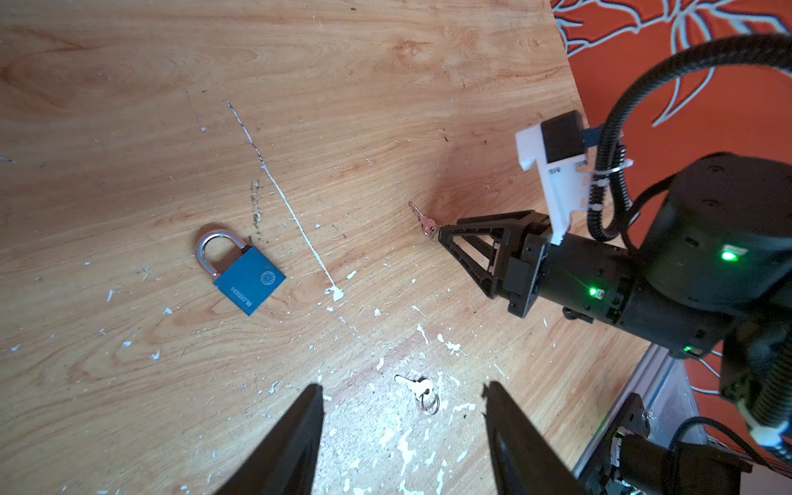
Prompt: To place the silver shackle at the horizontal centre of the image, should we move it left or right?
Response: right

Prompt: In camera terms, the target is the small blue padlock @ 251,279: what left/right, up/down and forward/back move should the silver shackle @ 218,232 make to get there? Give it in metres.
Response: 0.026 to the right, 0.033 down and 0.001 back

